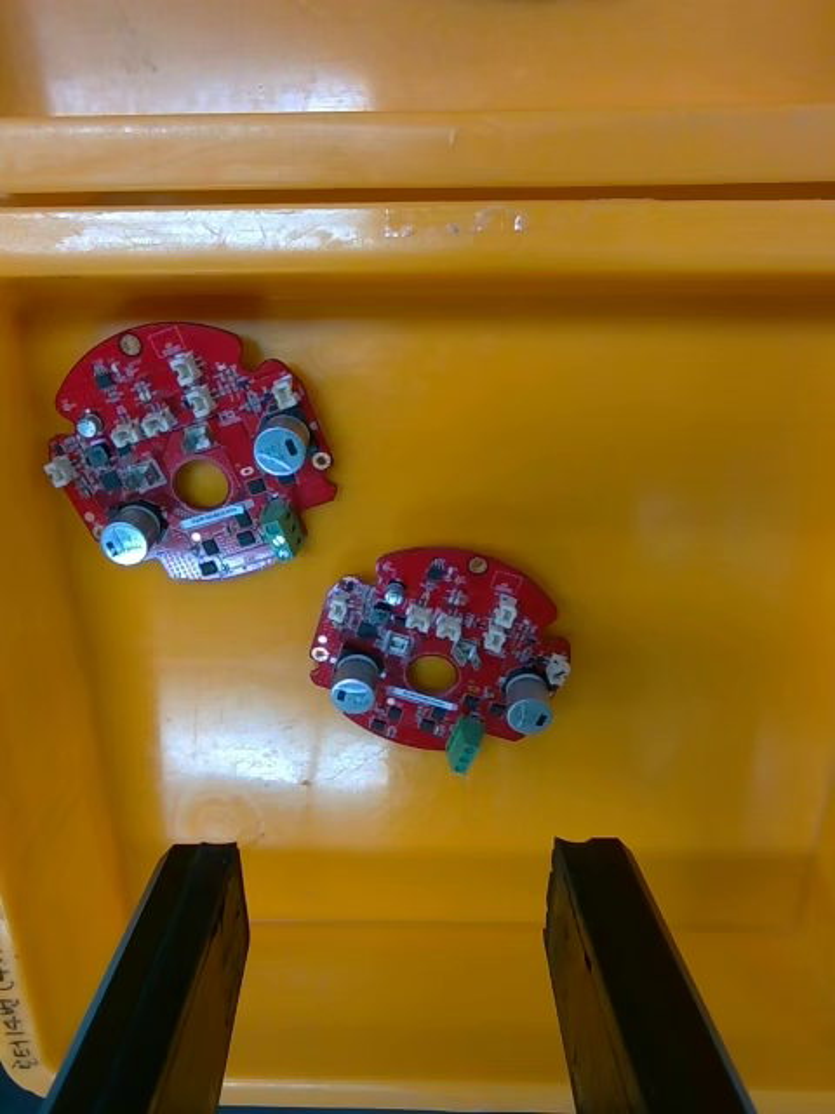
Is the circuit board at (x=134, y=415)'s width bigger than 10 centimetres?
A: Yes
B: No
B
